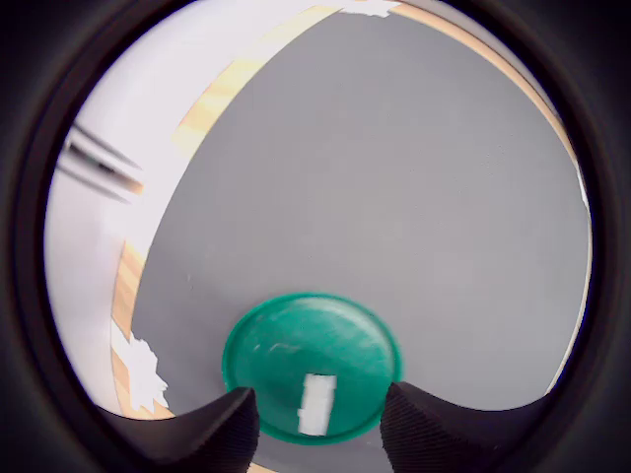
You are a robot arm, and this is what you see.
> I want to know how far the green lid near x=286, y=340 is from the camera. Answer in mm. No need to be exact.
118
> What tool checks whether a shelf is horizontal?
A spirit level
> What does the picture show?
A round wrist-camera view shows a gripper above a green disc-like object with a small white piece on it, resting on a grey surface with wooden edges.
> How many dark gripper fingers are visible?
Two dark gripper fingers are visible at the bottom.
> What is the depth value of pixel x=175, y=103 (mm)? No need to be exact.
126
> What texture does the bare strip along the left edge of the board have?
It looks like pale, light brown wood with lighter and darker patches.
